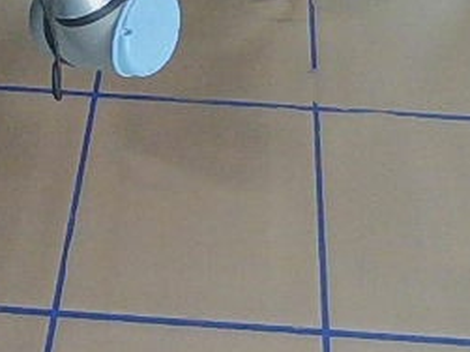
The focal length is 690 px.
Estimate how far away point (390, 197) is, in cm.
114.0
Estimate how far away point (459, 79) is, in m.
1.278
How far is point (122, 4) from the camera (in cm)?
80.1
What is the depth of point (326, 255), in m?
1.081
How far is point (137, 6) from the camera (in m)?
0.798
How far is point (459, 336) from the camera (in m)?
1.006
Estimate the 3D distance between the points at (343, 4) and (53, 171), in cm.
66.7
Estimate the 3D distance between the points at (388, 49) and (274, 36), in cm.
21.8
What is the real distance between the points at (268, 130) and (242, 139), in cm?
5.0
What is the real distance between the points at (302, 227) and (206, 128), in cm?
24.4
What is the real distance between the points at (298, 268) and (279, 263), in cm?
3.0
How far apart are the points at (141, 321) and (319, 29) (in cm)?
66.6
